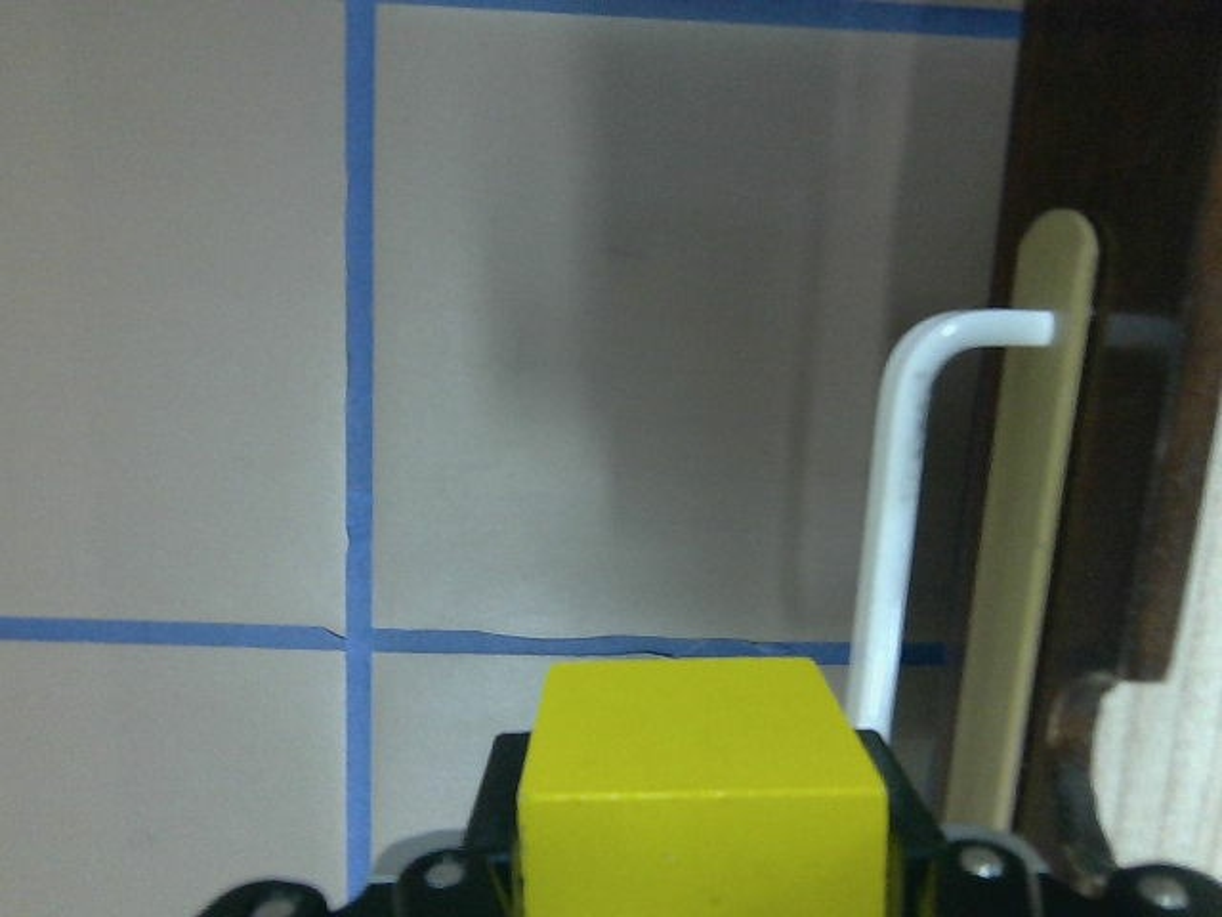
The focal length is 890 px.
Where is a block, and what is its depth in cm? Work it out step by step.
Pixel: (711, 788)
Endpoints: (520, 788), (883, 788)
Size in the image = 883 - 520 = 363 px
True size ≈ 4.9 cm
Distance from the camera = focal length × true size / size in the image = 890 × 4.9 / 363 = 12.0 cm
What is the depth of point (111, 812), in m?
0.360
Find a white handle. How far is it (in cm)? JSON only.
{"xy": [944, 335], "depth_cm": 18.3}
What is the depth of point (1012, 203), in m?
0.202
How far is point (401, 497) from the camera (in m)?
0.341
